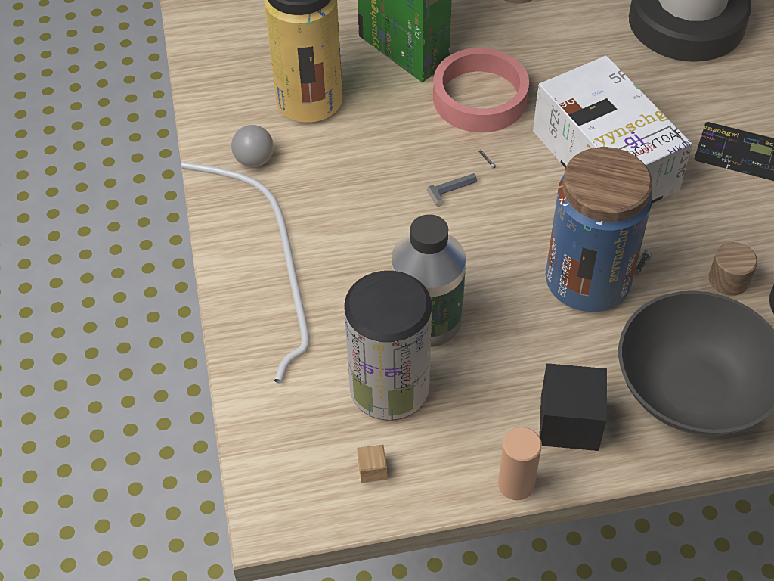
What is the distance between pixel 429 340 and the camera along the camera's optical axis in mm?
945

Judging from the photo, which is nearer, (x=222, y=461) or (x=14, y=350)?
(x=222, y=461)

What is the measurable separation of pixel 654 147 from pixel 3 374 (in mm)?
1061

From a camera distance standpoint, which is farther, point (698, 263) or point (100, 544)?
point (100, 544)

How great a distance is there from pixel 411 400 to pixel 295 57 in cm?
35.0

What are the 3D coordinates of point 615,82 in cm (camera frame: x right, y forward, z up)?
(21.2, 113.8, 19.3)

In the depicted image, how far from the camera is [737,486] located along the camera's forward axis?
98.6 centimetres

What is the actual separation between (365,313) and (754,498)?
91.0cm

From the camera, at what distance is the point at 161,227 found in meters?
1.916

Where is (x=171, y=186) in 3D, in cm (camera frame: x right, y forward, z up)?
(-34.4, 196.6, 16.6)

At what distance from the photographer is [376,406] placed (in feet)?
3.221

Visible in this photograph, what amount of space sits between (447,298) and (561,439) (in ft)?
0.476

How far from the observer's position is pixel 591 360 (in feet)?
3.389

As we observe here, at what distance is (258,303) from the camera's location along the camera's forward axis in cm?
107.2

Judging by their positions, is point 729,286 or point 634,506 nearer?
point 634,506

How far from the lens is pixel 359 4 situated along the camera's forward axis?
4.057 feet

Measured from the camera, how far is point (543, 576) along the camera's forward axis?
5.139 feet
